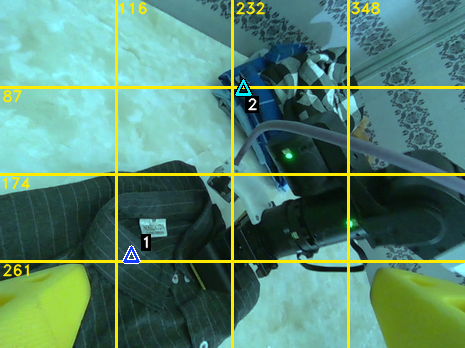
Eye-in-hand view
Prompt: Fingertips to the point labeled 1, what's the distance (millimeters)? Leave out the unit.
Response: 201

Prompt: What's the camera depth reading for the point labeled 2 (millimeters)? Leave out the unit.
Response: 475

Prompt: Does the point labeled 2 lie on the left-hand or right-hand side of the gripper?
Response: right

